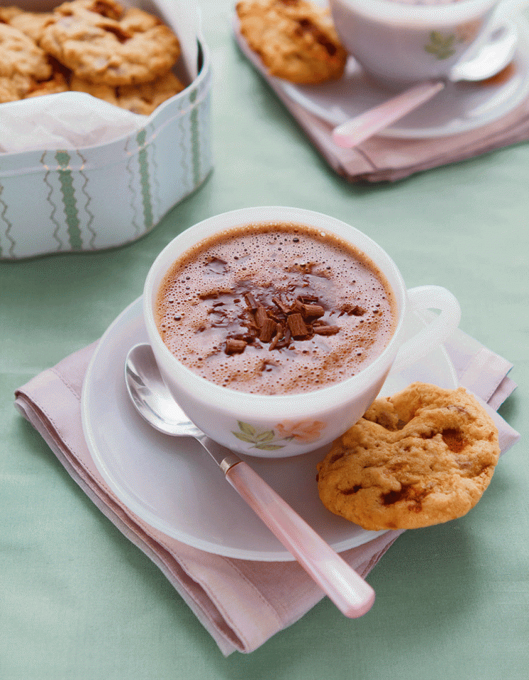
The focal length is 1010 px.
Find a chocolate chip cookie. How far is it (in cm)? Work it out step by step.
Position in the image: (411, 460)
Endpoints: (322, 500), (493, 423)
Apparent size = sqrt((493 - 322)^2 + (500 - 423)^2) = 188 px
Physical size: about 6.9 cm
Distance = focal length * physical size / apparent size = 1010 * 6.9 / 188 = 37.1 cm
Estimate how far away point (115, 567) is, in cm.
38.8
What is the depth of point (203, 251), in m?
0.416
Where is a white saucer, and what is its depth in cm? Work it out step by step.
Position in the image: (192, 474)
Endpoints: (84, 434), (376, 533)
Apparent size = sqrt((376 - 84)^2 + (533 - 434)^2) = 308 px
Physical size: about 11.8 cm
Distance = focal length * physical size / apparent size = 1010 * 11.8 / 308 = 38.7 cm
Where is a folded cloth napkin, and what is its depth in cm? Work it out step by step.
Position in the image: (206, 574)
Endpoints: (100, 507), (518, 436)
Apparent size = sqrt((518 - 100)^2 + (507 - 436)^2) = 424 px
Physical size: about 15.9 cm
Distance = focal length * physical size / apparent size = 1010 * 15.9 / 424 = 37.9 cm
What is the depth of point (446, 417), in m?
0.383
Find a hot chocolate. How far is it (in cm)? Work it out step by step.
Position in the image: (274, 309)
Endpoints: (155, 307), (393, 312)
Apparent size = sqrt((393 - 155)^2 + (312 - 307)^2) = 238 px
Physical size: about 9.2 cm
Distance = focal length * physical size / apparent size = 1010 * 9.2 / 238 = 39.0 cm
